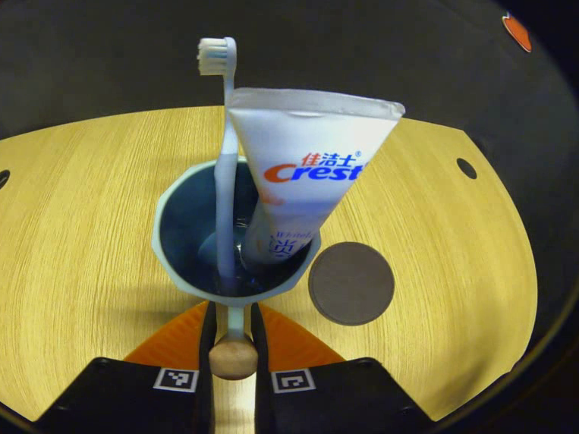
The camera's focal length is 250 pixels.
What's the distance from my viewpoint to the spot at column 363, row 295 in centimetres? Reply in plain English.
It's 21.9 centimeters away.
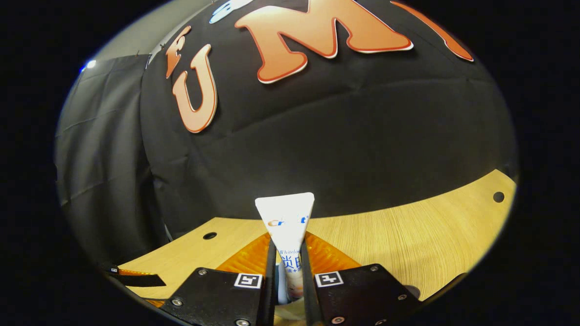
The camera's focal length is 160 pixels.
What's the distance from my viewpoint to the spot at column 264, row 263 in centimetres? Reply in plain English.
It's 8.3 centimeters away.
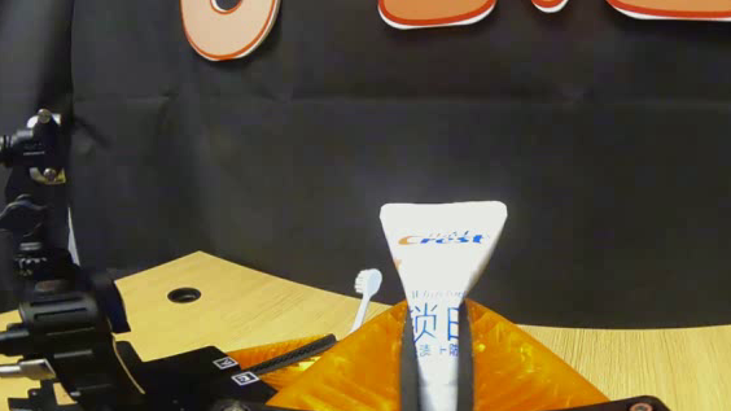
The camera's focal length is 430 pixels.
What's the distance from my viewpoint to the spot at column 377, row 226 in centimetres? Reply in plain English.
It's 48.6 centimeters away.
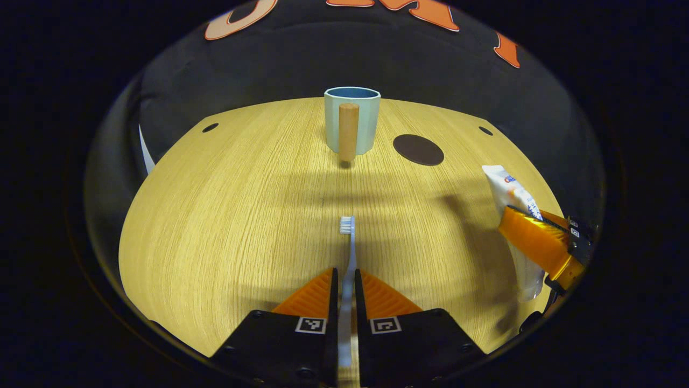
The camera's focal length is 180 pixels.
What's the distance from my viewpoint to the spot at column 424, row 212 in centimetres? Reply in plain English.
It's 16.9 centimeters away.
